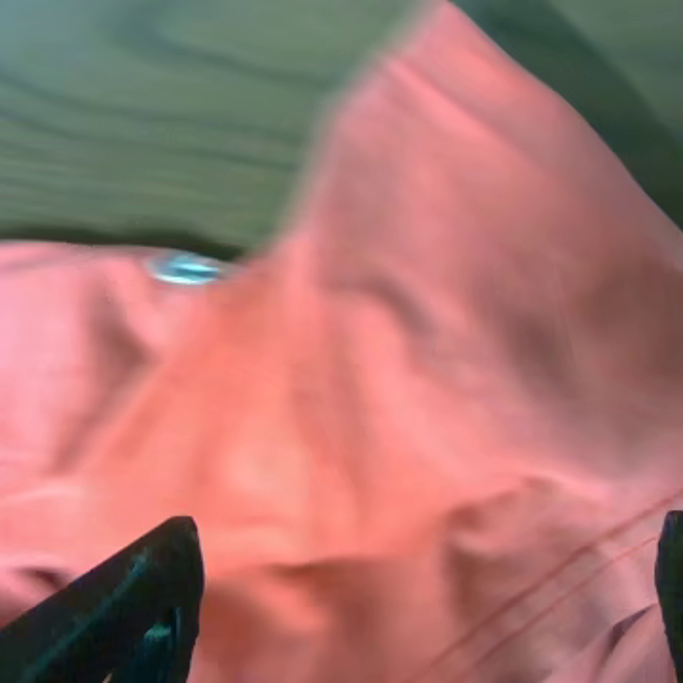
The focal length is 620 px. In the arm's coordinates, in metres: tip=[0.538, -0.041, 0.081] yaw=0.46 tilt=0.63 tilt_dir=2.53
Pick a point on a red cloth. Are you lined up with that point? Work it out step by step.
Red cloth: pixel (427, 408)
Spot straight below the gripper: (516, 499)
Offset right in the image ≈ -0.022 m
Offset up in the image ≈ 0.024 m
Image right, in the arm's axes = (cos(yaw), sin(yaw)) = (cos(0.46), sin(0.46)) = (0.896, 0.444)
Image up, in the arm's axes = (-sin(yaw), cos(yaw)) = (-0.444, 0.896)
Move = offset right × image right + offset up × image up = -0.022 × (0.896, 0.444) + 0.024 × (-0.444, 0.896) = (-0.030, 0.012) m
Goal = tip + move = (0.538, -0.041) + (-0.030, 0.012) = (0.508, -0.029) m
Distance to move = √((-0.030)² + 0.012²) = 0.032 m
Lined up (within 0.02 m)? 0.032 ≥ 0.02, so no
